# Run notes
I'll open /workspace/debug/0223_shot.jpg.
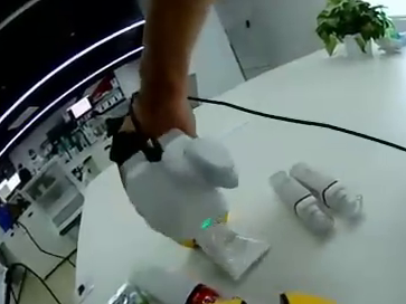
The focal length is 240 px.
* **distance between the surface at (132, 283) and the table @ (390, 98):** 25.9 inches.
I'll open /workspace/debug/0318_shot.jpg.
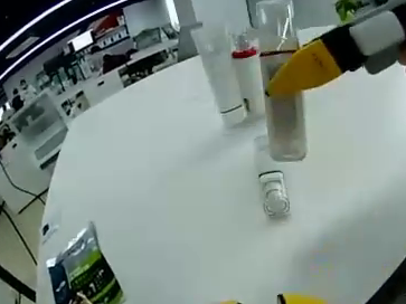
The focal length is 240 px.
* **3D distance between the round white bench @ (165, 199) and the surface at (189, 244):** 3.5 inches.
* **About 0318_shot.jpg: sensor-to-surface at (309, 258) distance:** 7.3 inches.
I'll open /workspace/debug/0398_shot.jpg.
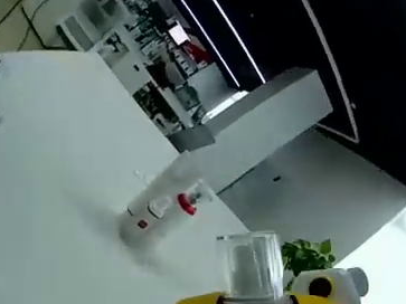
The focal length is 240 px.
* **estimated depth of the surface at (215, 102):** 205.1 inches.
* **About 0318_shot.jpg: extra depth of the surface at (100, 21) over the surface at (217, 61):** 156.7 inches.
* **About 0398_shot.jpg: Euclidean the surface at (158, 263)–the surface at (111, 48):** 78.7 inches.
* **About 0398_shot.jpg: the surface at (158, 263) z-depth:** 16.5 inches.
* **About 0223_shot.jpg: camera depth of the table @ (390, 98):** 16.7 inches.
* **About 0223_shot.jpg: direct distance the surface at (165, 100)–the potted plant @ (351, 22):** 40.3 inches.
